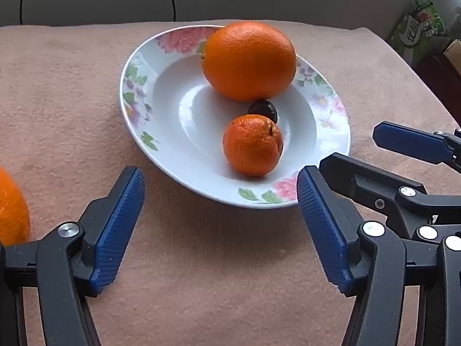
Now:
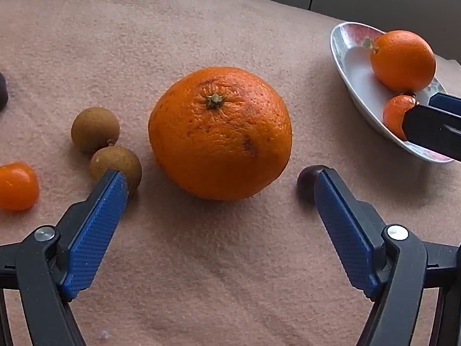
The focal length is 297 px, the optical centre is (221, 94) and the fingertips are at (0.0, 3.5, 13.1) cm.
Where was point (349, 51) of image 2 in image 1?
[172, 68]
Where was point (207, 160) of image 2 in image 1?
out of view
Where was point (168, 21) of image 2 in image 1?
out of view
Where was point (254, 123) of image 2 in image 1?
out of view
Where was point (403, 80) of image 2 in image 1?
[248, 88]
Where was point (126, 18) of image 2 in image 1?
out of view
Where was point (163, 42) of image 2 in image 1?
out of view
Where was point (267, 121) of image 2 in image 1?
out of view
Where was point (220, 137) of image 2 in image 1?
out of view
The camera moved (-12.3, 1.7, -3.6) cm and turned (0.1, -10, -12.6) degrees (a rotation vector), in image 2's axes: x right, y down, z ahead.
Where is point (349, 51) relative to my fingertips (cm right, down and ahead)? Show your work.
Match in image 1: (172, 68)
Lens distortion: too large to triangulate
Depth: about 27.5 cm
Right of the camera: about 12.8 cm
Down from the camera: about -4.2 cm
From the fingertips = (right, down, depth) - fingertips = (12.8, -4.2, 27.5) - (0.0, 3.5, 13.1) = (12.8, -7.7, 14.4) cm
If I closed now, would that point be between the fingertips? no
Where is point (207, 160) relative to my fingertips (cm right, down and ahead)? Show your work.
Match in image 1: out of view, so can't triangulate
Depth: about 12.3 cm
Right of the camera = (x - centre x) * depth / focal length = (207 - 221) * 12.3 / 297 = -0.6 cm
Down from the camera = (y - centre y) * depth / focal length = (160 - 94) * 12.3 / 297 = 2.7 cm
From the fingertips = (right, down, depth) - fingertips = (-0.6, 2.7, 12.3) - (0.0, 3.5, 13.1) = (-0.6, -0.8, -0.8) cm
If I closed now, would that point be between the fingertips? yes
